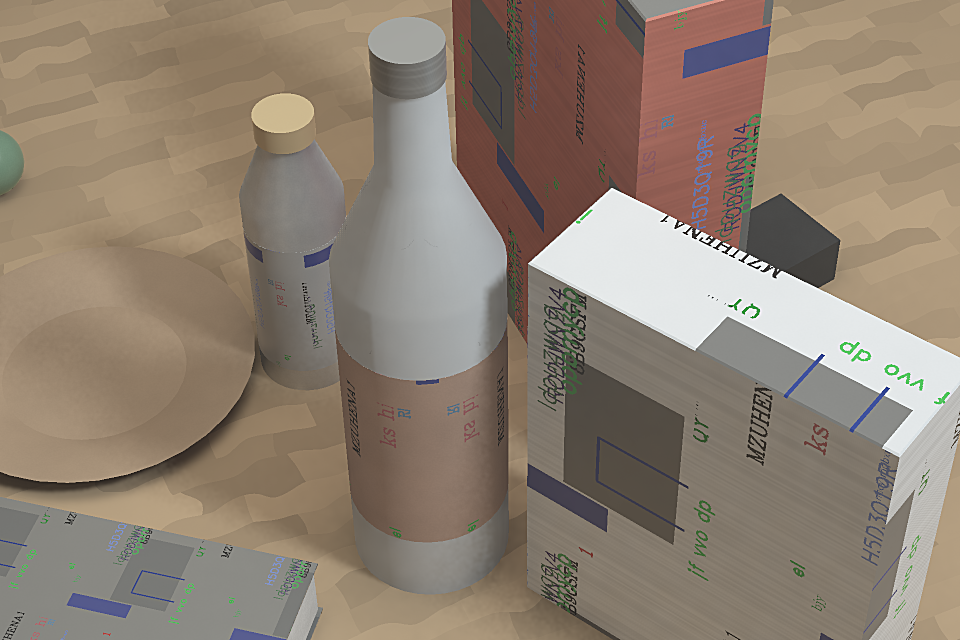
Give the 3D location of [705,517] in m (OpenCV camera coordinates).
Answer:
(0.094, 0.082, 0.819)

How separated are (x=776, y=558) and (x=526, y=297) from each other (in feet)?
0.903

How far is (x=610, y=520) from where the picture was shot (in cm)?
86.6

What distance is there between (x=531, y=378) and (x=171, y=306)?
0.997 feet

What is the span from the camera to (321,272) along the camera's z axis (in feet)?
3.231

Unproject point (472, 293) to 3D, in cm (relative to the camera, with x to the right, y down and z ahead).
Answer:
(-0.3, -1.1, 81.7)

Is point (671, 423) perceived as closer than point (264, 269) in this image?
Yes

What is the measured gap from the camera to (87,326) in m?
1.071

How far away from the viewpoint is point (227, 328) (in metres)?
1.056

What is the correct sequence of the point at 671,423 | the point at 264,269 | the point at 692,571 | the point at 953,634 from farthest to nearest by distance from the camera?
the point at 264,269
the point at 953,634
the point at 692,571
the point at 671,423

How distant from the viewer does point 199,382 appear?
103.3 centimetres

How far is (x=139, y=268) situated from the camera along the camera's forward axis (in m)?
1.091

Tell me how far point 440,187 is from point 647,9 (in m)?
0.109

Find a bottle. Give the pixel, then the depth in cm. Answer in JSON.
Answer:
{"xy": [421, 337], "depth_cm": 82.0}

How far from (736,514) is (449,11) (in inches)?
22.13

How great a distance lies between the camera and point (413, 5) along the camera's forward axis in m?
1.281

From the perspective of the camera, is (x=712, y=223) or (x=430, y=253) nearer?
(x=430, y=253)

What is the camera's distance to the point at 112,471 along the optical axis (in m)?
0.984
